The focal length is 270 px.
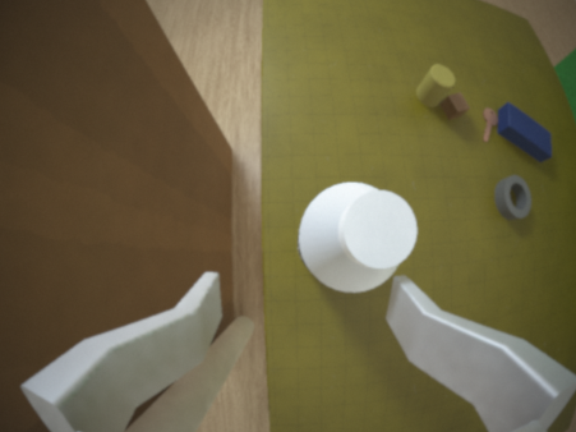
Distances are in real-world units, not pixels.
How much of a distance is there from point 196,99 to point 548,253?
827 mm

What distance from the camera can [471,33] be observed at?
29.3 centimetres

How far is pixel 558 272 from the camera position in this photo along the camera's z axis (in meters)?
0.239

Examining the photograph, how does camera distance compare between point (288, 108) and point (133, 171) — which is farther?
point (133, 171)

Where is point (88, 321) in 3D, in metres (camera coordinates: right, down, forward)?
(-0.246, 0.131, 0.255)

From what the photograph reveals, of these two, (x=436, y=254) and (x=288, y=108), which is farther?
(x=288, y=108)

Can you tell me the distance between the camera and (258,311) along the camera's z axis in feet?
3.432

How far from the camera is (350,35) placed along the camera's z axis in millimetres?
291

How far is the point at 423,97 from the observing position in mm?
265

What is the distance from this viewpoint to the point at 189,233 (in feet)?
2.082

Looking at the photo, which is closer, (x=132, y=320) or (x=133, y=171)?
(x=132, y=320)

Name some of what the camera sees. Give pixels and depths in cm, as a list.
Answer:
- cylinder (436, 86): 23.5 cm
- key (489, 120): 26.7 cm
- bottle (364, 233): 9.9 cm
- block (455, 106): 25.0 cm

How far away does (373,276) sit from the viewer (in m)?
0.128

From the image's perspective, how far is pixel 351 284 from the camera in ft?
0.439

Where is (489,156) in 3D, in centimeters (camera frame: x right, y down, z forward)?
(24.8, -7.2, 26.4)

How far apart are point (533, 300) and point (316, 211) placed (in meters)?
0.337

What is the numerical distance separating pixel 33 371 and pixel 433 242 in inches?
16.93

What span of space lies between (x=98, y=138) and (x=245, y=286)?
866mm
